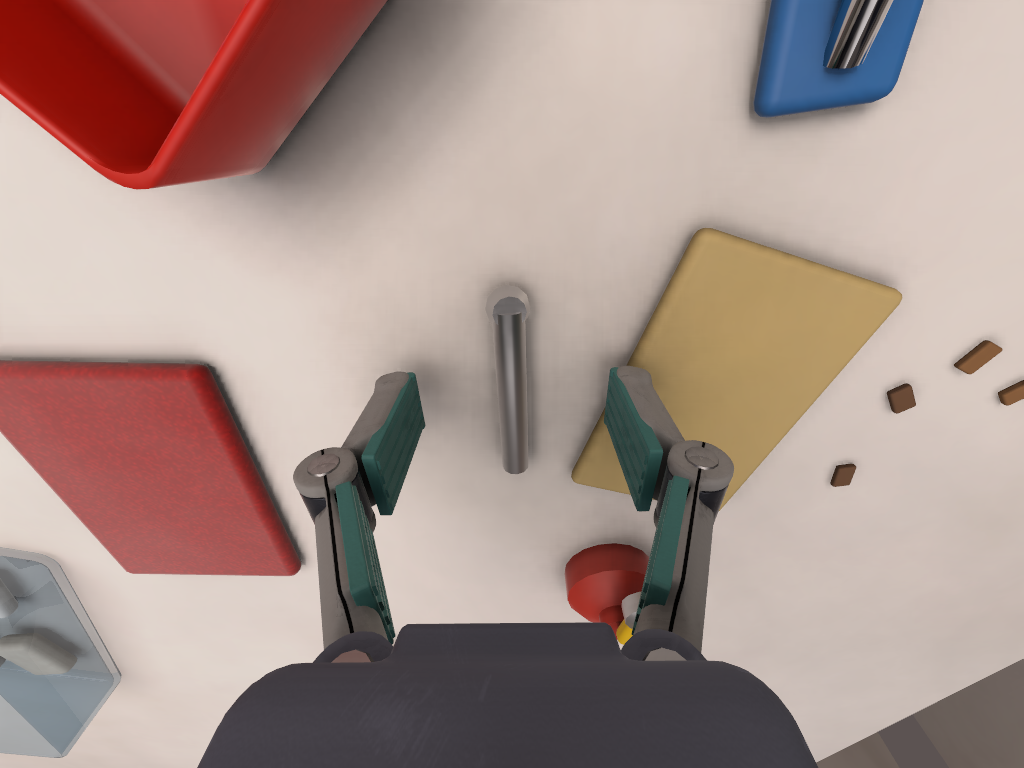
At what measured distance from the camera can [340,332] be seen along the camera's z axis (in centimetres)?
14.9

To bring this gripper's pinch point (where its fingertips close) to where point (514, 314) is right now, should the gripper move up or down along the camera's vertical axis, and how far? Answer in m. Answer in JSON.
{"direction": "up", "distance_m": 0.034}

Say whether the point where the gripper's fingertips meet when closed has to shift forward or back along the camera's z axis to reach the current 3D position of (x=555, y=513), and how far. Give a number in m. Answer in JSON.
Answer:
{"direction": "forward", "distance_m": 0.069}

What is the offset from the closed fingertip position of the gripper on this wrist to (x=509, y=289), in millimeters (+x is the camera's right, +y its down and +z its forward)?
(-1, -42, -3)

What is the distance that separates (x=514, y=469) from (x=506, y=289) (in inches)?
3.18

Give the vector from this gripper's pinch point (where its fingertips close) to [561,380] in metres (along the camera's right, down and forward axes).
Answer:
(0.020, -0.011, 0.024)

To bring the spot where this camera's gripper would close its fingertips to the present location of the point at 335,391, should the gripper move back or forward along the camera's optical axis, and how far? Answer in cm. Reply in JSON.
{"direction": "forward", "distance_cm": 2.8}

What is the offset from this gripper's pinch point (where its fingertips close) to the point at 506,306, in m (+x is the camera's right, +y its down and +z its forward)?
(-0.002, -0.036, -0.004)

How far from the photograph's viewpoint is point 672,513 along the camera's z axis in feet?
0.273

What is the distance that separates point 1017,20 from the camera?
10.0cm

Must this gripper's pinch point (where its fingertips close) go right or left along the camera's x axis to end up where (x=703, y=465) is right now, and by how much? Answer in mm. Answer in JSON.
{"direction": "right", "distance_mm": 46}

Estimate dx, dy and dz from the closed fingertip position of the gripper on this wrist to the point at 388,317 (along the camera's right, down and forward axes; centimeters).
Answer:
(-4.7, -3.5, 1.0)

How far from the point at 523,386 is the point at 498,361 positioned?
1.5cm

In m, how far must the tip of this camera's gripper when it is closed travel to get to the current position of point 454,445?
0.055

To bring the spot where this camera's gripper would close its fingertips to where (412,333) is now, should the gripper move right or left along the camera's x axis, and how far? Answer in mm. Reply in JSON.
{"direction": "left", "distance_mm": 39}

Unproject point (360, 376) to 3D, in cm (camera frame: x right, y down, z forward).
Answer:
(-6.3, -0.3, 16.0)

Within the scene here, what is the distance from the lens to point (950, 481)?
0.190 metres

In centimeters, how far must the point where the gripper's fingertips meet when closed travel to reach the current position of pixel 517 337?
2.7

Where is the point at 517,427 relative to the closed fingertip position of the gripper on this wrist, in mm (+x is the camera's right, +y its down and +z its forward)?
(2, 8, 23)
